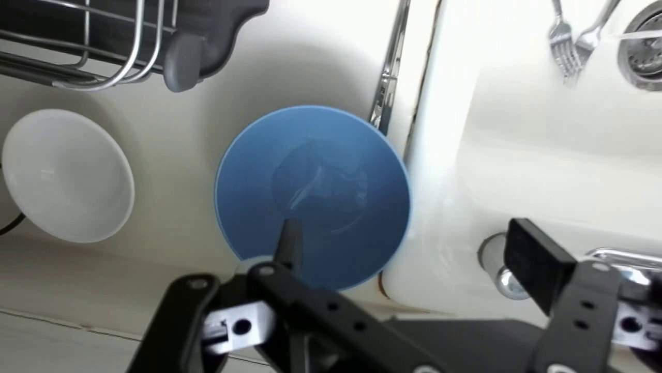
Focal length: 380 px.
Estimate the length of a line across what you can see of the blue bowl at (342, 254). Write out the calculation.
Actual span ≈ 16.7 cm
Opposite edges: (220, 163), (407, 223)
Apparent span = √((407 - 220)² + (223 - 163)²) = 196 px
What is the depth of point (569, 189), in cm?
50.0
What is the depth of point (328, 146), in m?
0.367
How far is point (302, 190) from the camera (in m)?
0.385
